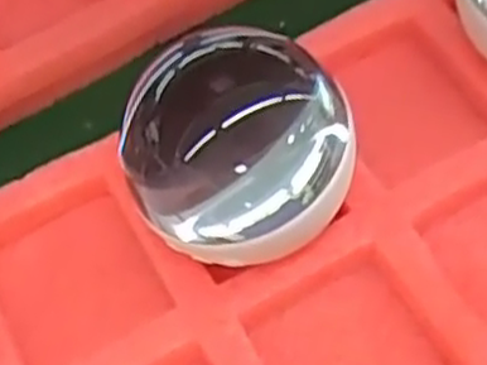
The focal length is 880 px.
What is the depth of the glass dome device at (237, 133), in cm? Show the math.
Endpoints: (237, 26), (237, 268)
True span ~ 8.2 cm
Span in pixels = 268 - 26 = 242 px
Distance = focal length * true span / span in pixels = 880 * 8.2 / 242 = 29.8 cm
